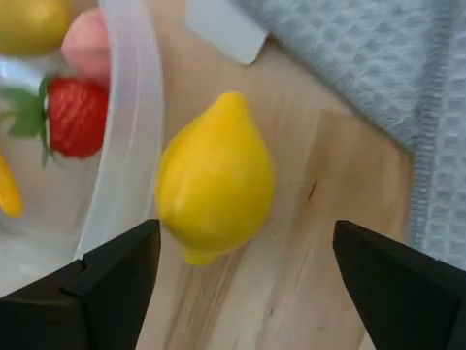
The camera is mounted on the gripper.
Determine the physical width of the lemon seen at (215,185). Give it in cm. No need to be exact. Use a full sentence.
A gripper closing on the lemon seen at (215,185) needs an opening of about 4 cm.
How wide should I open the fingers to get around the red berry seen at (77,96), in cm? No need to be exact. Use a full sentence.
The width across the red berry seen at (77,96) works out to 2 cm.
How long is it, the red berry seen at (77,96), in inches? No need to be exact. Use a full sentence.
A ruler laid along the red berry seen at (77,96) would read about 1 in.
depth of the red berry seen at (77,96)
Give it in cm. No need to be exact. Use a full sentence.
Along the camera's viewing axis, the red berry seen at (77,96) is 11 cm out.
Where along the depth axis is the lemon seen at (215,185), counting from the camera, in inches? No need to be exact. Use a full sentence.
The camera is separated from the lemon seen at (215,185) by 4 in.
